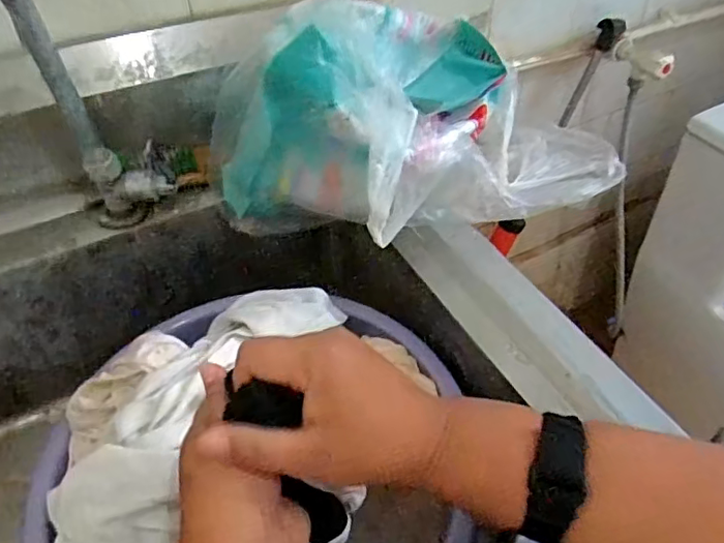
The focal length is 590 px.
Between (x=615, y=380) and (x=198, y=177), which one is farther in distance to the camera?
(x=198, y=177)

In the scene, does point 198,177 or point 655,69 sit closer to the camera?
point 198,177

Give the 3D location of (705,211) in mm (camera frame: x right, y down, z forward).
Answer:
(526, -92, 888)

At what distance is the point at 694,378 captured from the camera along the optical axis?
96.6 centimetres

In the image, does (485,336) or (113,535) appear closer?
(113,535)

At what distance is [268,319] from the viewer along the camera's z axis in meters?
0.51

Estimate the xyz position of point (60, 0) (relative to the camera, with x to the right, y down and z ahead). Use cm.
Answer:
(-26.0, -23.4, 51.4)

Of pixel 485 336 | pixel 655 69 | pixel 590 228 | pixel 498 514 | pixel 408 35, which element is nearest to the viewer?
pixel 498 514

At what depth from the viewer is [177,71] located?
0.57 m

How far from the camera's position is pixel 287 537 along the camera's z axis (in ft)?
1.03

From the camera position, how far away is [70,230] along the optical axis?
55.3 cm

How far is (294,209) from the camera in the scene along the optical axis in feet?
1.81

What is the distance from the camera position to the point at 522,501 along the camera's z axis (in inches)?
11.69

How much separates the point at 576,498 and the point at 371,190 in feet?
0.86

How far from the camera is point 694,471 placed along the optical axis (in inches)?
12.23

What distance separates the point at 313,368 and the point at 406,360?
0.22 m

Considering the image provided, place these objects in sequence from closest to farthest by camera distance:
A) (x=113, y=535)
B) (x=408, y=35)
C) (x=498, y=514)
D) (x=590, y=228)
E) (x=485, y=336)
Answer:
1. (x=498, y=514)
2. (x=113, y=535)
3. (x=485, y=336)
4. (x=408, y=35)
5. (x=590, y=228)

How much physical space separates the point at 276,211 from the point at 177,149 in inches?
4.83

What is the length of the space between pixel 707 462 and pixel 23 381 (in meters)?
0.62

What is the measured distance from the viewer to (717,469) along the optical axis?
12.16 inches

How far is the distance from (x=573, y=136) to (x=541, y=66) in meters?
0.30

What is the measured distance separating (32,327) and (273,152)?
31.0cm

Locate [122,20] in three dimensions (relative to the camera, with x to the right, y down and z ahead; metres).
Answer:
(-0.219, -0.230, 0.544)
